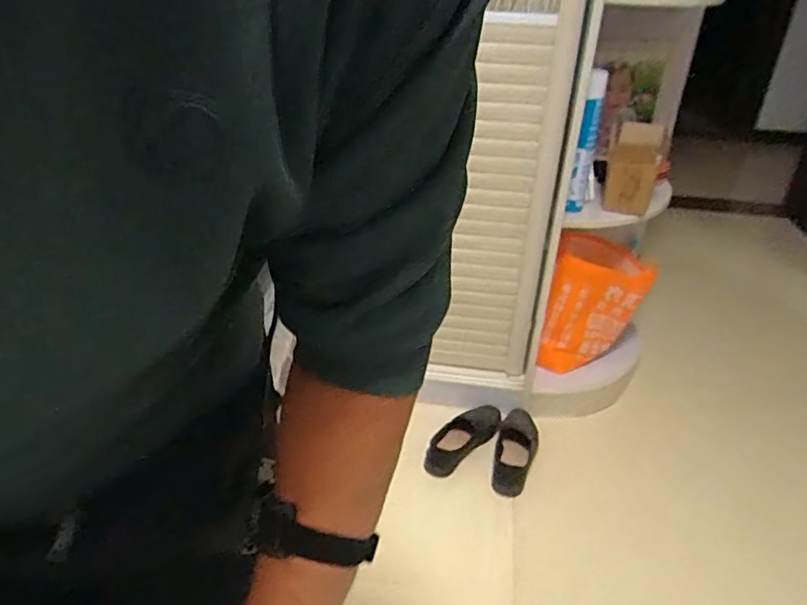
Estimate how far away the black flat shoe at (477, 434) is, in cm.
164.0
